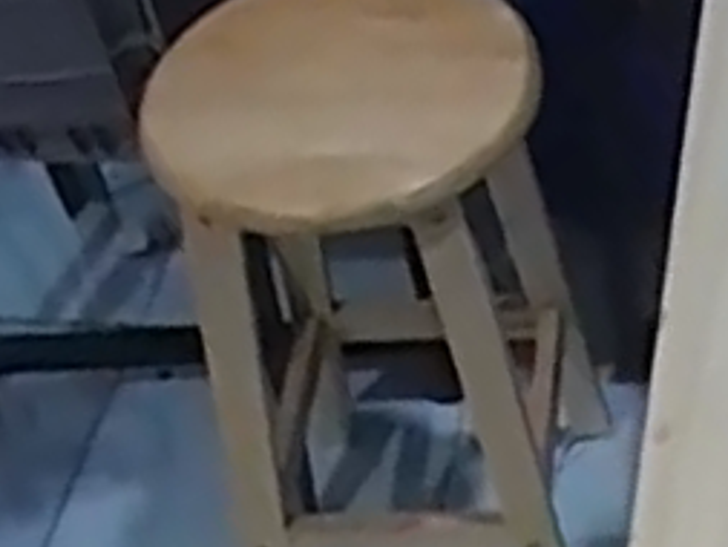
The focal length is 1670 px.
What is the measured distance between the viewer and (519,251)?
1.544 metres

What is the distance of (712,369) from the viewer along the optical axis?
0.741 metres

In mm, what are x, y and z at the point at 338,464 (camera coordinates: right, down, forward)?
(-28, 213, 1876)

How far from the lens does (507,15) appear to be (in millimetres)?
1320

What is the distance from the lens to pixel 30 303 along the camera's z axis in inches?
94.79

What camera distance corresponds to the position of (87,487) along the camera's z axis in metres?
2.003

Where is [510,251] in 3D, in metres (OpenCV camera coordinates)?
(0.134, -0.020, 1.531)

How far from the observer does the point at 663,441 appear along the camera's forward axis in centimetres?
72.5

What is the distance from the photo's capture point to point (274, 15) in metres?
1.380

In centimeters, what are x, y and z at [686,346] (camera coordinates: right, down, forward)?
(14.8, 3.4, 75.9)

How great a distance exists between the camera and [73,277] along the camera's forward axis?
240.7cm

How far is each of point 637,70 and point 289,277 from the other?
1.366 ft

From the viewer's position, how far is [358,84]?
1289mm
